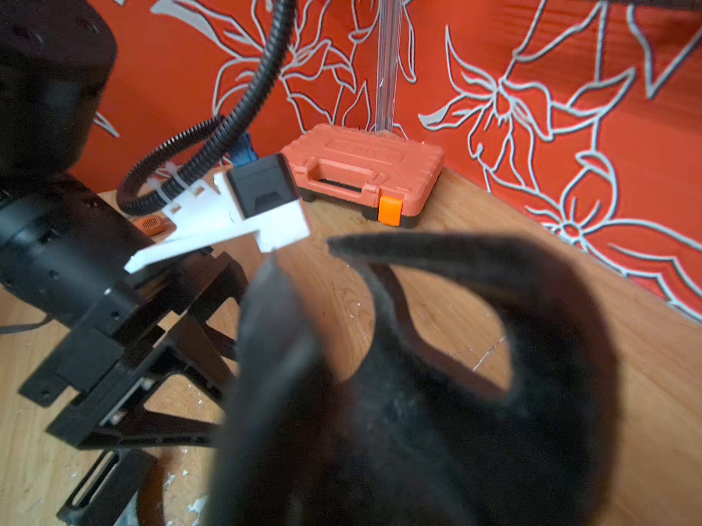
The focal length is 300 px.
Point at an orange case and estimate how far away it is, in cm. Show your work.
Location: (378, 172)
Endpoints: (281, 151), (431, 190)
Size in the image = sqrt((431 - 281)^2 + (190 - 151)^2) = 155 px
Physical size: about 26.6 cm
Depth = focal length * physical size / size in the image = 300 * 26.6 / 155 = 51.5 cm
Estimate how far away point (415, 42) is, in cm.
63.1
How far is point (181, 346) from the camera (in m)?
0.146
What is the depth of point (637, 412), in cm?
27.3
